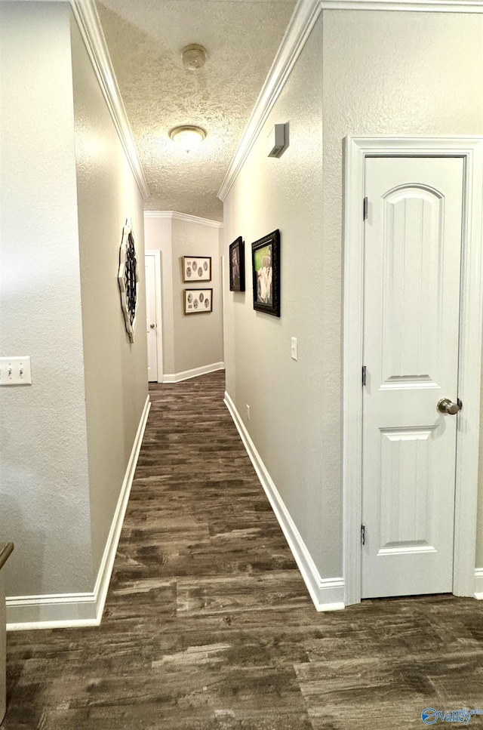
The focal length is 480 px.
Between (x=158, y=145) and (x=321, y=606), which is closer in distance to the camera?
(x=321, y=606)

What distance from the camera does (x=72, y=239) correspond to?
1895mm

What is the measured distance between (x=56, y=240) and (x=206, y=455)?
2.69m

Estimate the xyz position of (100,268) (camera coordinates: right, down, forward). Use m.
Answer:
(-0.72, -0.49, 2.43)

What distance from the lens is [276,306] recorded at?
289 cm

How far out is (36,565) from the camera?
203 cm

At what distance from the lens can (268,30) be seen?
2.17 meters

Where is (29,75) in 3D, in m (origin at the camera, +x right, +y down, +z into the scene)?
(-0.81, -1.11, 1.82)

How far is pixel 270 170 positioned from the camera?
298 cm

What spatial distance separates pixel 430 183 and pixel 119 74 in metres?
1.76

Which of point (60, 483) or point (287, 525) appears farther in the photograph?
point (287, 525)

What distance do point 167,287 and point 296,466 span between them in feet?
17.7

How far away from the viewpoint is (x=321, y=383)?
2.07m

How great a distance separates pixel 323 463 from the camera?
6.86ft

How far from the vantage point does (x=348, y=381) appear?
6.67 ft

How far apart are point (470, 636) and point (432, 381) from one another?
1.05 metres

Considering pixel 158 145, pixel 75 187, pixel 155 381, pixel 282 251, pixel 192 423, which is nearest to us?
pixel 75 187

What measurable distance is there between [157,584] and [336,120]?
7.39 feet

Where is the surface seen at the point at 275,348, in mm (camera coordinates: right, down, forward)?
(215, -106, 3043)

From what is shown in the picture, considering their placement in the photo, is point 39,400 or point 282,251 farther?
point 282,251

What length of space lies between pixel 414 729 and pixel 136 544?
167 centimetres

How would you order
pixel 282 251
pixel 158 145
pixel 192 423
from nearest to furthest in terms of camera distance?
pixel 282 251
pixel 158 145
pixel 192 423

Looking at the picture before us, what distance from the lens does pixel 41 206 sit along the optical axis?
6.13 feet
